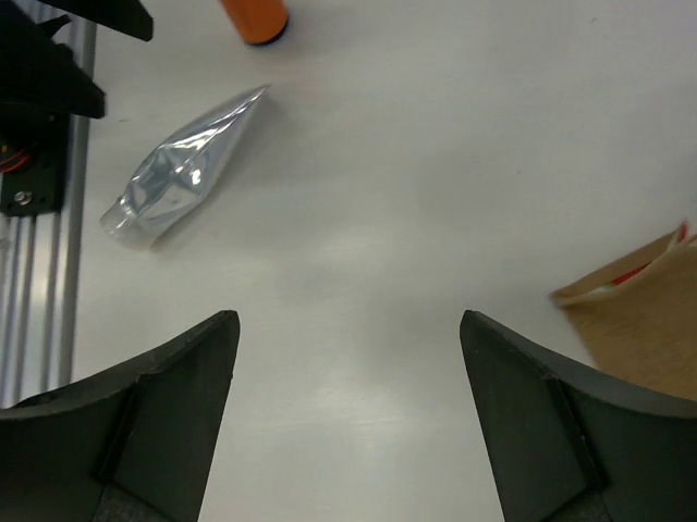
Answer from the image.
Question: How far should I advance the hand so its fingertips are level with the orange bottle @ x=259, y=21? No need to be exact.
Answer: 36 centimetres

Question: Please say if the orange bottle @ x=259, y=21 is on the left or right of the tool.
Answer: Left

